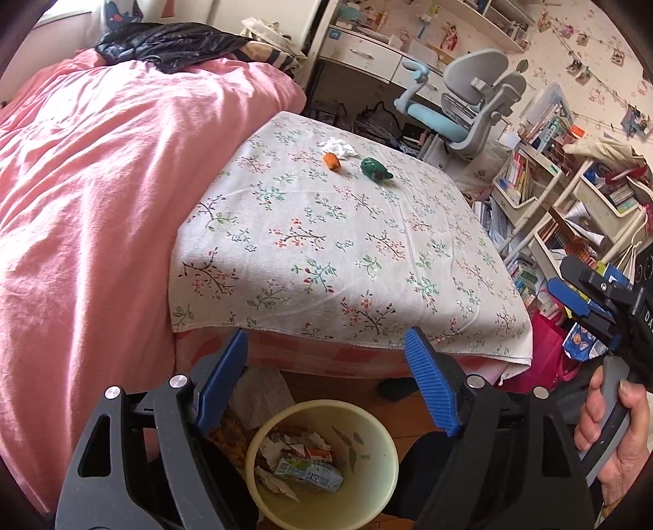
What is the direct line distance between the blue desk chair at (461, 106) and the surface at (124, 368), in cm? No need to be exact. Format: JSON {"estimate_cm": 119}
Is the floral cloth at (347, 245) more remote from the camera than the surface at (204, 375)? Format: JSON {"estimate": true}
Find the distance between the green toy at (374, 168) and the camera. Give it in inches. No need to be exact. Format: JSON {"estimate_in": 16}
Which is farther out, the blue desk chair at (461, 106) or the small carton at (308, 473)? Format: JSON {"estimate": "blue desk chair"}
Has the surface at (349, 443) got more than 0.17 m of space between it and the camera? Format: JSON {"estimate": true}
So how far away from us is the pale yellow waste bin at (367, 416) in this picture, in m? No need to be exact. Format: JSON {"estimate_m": 0.31}
